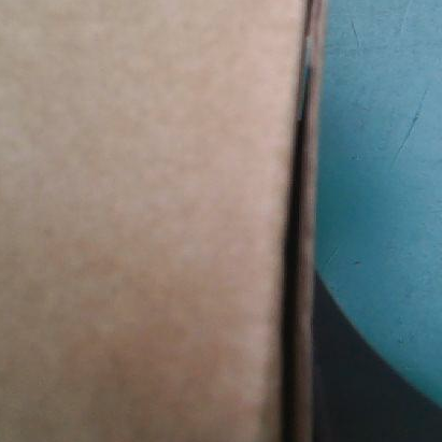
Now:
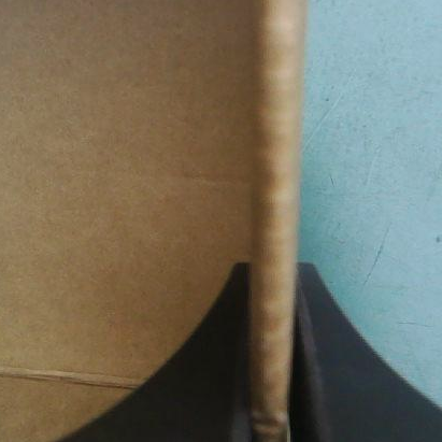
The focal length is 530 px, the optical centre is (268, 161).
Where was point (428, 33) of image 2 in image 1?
out of view
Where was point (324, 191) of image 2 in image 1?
[345, 47]
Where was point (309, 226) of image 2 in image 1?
[327, 91]
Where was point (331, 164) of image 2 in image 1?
[355, 9]
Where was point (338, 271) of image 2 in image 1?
[363, 144]
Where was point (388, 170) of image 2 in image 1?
[429, 13]
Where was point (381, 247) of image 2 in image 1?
[417, 113]
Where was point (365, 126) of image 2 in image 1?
out of view
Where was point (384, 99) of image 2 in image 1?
out of view
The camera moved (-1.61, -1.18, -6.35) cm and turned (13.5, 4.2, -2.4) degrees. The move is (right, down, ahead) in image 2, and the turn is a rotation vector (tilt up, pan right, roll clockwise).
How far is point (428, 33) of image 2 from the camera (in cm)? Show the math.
In image 1: out of view, so can't triangulate
Estimated depth ~ 36.6 cm
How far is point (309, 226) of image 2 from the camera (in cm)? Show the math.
In image 1: (327, 91)
Lens distortion: small
With the camera's turn undone = (327, 91) rotated by (-13.5, -4.2, 2.4) degrees = (288, 218)
Parallax in x = 288 - 309 = -21 px
Pixels from centre = 288 - 268 = 20 px
Depth = (focal length * move right - pixels from centre * move ahead) / parallax = (530 * (-1.61) - 20 * (-6.35)) / (-21) = (-853.3 - (-127)) / (-21) = -726.3 / (-21) = 34.6 cm
